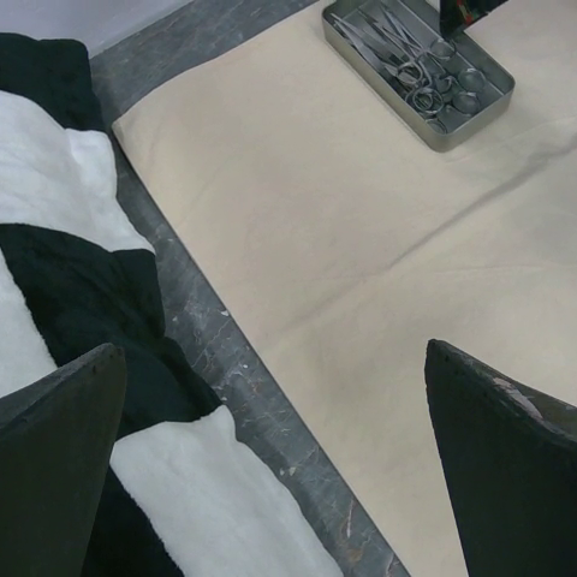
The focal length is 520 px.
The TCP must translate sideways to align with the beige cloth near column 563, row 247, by 24.4 cm to the right.
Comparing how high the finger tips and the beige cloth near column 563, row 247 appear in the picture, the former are lower.
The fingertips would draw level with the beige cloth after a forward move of 22.5 cm.
